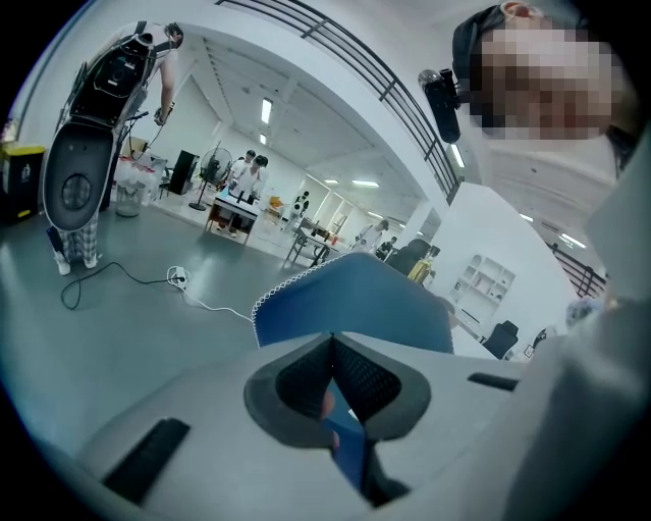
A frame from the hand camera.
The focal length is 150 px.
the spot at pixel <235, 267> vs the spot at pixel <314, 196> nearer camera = spot at pixel <235, 267>
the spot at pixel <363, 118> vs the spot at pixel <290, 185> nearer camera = spot at pixel <363, 118>
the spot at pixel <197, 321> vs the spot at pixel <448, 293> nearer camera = spot at pixel <197, 321>
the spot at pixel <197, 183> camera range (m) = 3.84
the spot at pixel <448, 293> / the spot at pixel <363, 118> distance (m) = 3.46
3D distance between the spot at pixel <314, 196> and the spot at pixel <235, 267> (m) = 5.15
